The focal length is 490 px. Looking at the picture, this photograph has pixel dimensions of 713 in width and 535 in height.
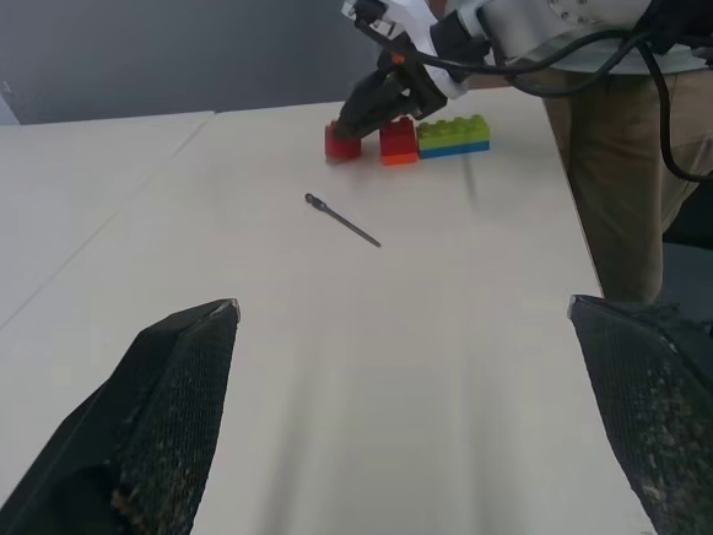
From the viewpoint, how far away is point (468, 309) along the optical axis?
286 millimetres

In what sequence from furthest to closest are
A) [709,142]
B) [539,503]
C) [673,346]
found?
[709,142] > [539,503] > [673,346]

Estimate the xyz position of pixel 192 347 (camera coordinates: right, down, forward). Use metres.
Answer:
(-0.026, 0.013, 0.078)

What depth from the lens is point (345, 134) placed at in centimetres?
44.6

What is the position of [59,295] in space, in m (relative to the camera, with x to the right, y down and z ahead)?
(-0.224, 0.021, 0.370)

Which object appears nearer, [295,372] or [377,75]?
[295,372]

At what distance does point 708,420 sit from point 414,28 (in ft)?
1.155

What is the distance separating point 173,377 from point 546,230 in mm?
313

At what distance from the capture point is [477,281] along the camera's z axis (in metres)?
0.306

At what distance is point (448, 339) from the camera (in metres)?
0.269

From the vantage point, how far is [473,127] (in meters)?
0.436

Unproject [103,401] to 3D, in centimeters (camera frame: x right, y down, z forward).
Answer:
(-3.3, 1.8, 6.4)

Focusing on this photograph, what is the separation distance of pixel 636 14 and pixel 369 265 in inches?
9.06

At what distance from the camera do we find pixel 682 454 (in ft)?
0.218

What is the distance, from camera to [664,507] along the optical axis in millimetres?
70

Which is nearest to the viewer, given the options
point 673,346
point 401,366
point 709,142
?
point 673,346

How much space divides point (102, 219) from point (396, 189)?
278 mm

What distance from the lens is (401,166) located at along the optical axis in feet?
1.465

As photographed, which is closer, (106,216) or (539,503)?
(539,503)

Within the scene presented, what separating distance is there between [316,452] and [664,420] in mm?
181

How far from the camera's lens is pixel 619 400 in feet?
0.268

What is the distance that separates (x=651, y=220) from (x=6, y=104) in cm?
112.5

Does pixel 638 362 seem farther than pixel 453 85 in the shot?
No
